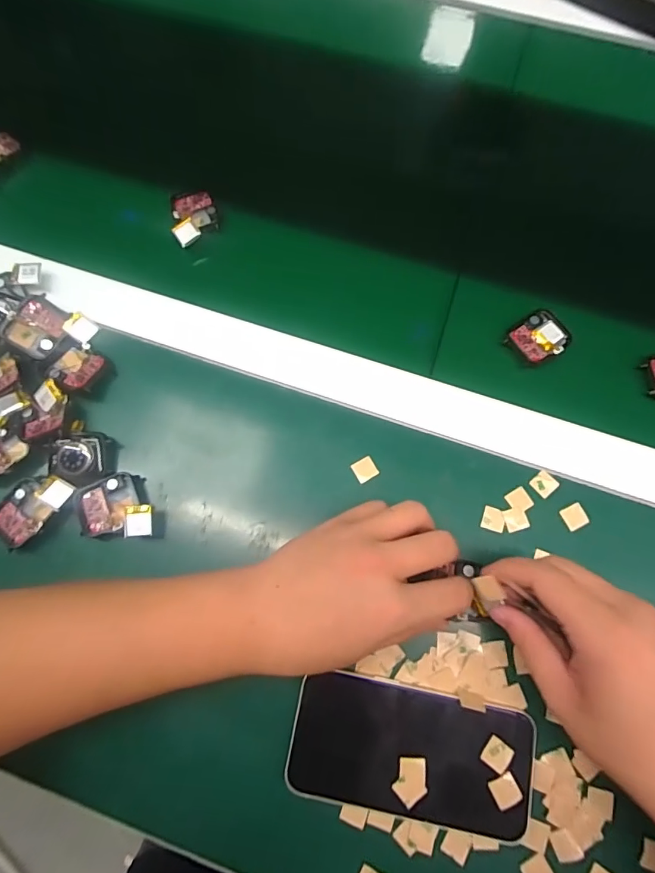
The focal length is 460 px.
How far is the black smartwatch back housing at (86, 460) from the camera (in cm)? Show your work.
Edge pixels: (48, 459), (116, 459)
Actual size across the line of sight ≈ 4.8 cm
Apparent size = 116 − 48 = 68 px
Distance = focal length × actual size / apparent size = 460 × 4.8 / 68 = 32.5 cm
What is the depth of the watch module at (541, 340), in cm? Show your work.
Edge pixels: (520, 356), (559, 321)
Actual size across the line of sight ≈ 4.0 cm
Apparent size = √((559 − 520)² + (356 − 321)²) = 52 px
Distance = focal length × actual size / apparent size = 460 × 4.0 / 52 = 35.4 cm
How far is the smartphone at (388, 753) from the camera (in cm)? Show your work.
Edge pixels: (293, 729), (530, 783)
Actual size across the line of sight ≈ 15.0 cm
Apparent size = √((530 − 293)² + (783 − 729)²) = 243 px
Distance = focal length × actual size / apparent size = 460 × 15.0 / 243 = 28.4 cm
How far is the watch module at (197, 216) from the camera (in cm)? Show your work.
Edge pixels: (186, 194), (186, 248)
Actual size across the line of sight ≈ 4.5 cm
Apparent size = 248 − 194 = 54 px
Distance = focal length × actual size / apparent size = 460 × 4.5 / 54 = 38.3 cm
